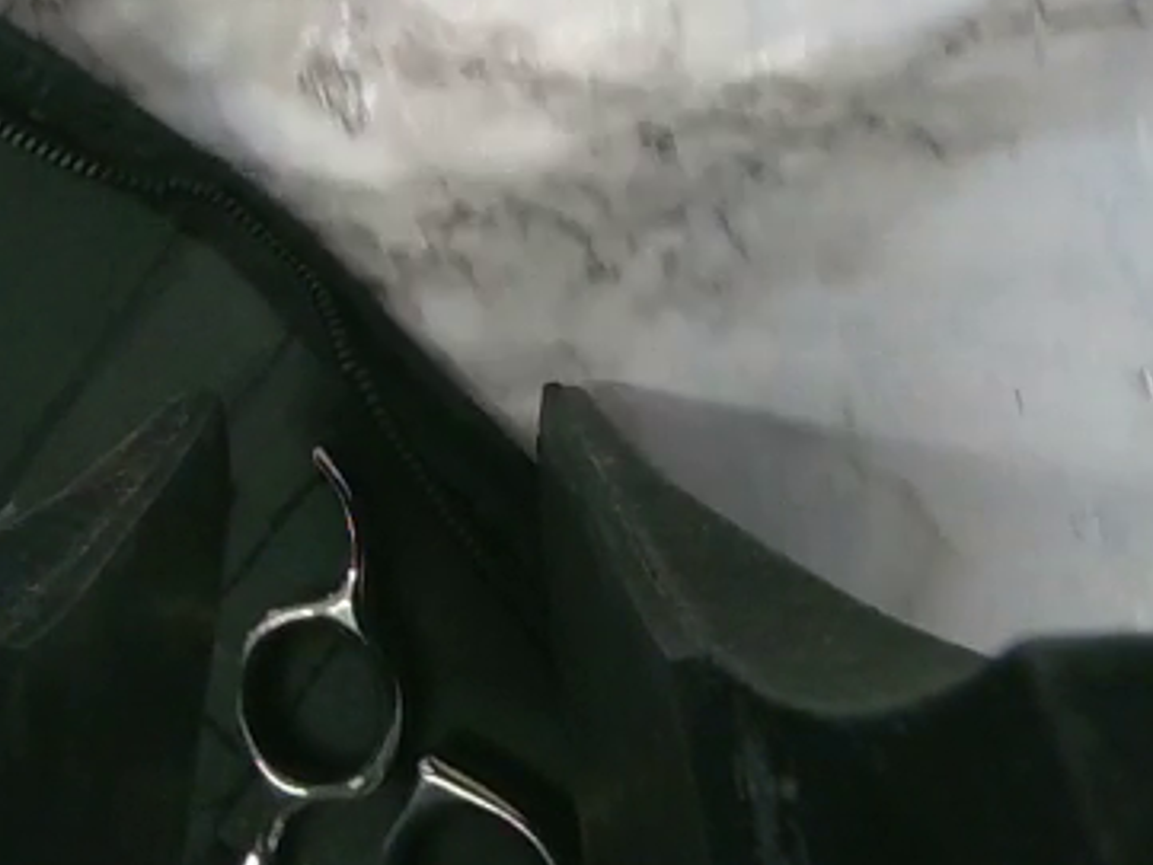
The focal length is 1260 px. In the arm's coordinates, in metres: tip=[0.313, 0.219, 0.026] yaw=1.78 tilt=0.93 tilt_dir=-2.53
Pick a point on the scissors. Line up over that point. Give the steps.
Scissors: pixel (439, 789)
Where the gripper would land: (409, 411)
Gap right in the picture ≈ 0.004 m
Gap up in the picture ≈ -0.047 m
Picture right, in the arm's axes = (cos(yaw), sin(yaw)) = (cos(1.78), sin(1.78)) = (-0.208, 0.978)
Picture up, in the arm's axes = (-sin(yaw), cos(yaw)) = (-0.978, -0.208)
Move = gap right * picture right + gap up * picture up = 0.004 * (-0.208, 0.978) + (-0.047) * (-0.978, -0.208) = (0.045, 0.014) m
Goal = tip + move = (0.313, 0.219) + (0.045, 0.014) = (0.358, 0.233) m
Length of the move = sqrt(0.045^2 + 0.014^2) = 0.047 m
Lined up before the move (within 0.02 m)? 0.047 >= 0.02, so no
